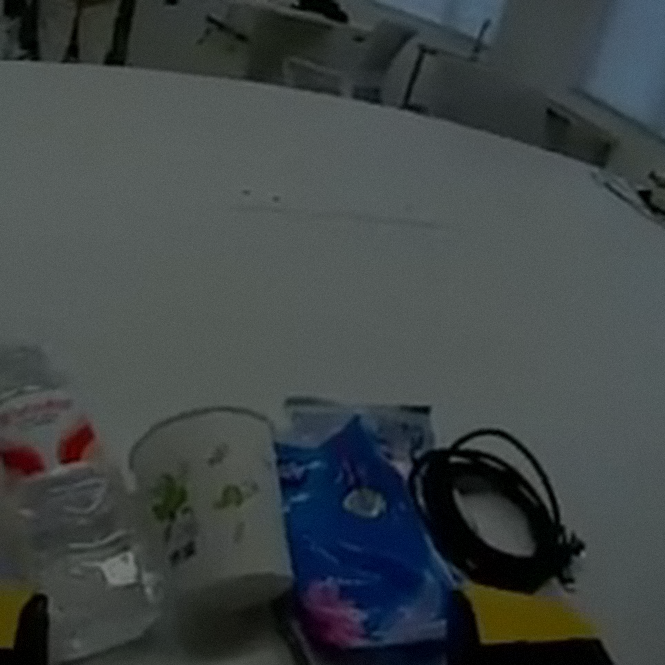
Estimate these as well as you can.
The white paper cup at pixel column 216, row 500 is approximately 5.4cm in width.
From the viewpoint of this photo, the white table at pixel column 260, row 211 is 60.8cm away.
